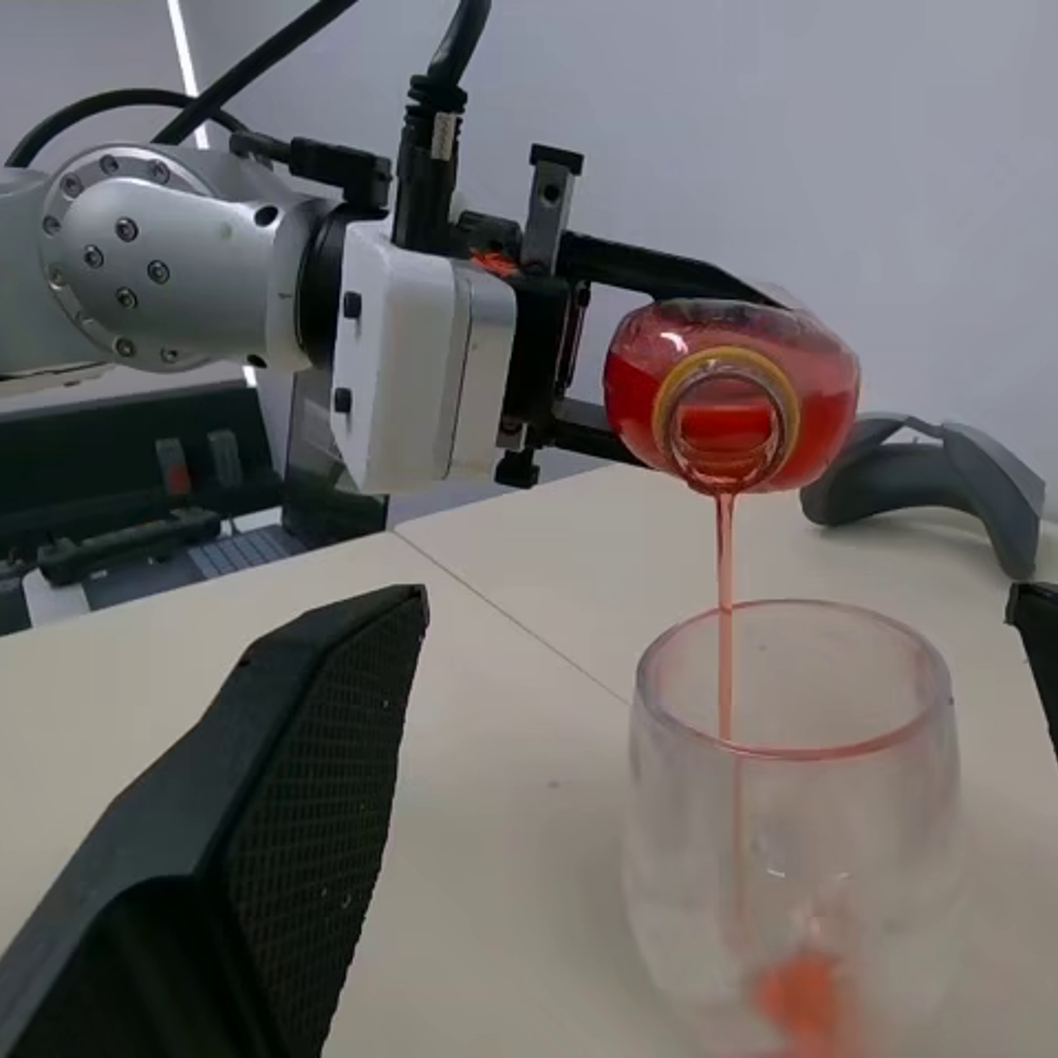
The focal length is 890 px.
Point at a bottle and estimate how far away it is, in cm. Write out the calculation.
Location: (728, 395)
Endpoints: (605, 397), (856, 397)
Size in the image = 856 - 605 = 251 px
Real size ≈ 5.9 cm
Depth = focal length * real size / size in the image = 890 * 5.9 / 251 = 20.9 cm
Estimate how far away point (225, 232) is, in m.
0.228
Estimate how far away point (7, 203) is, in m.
0.229
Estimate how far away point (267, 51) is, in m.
0.264
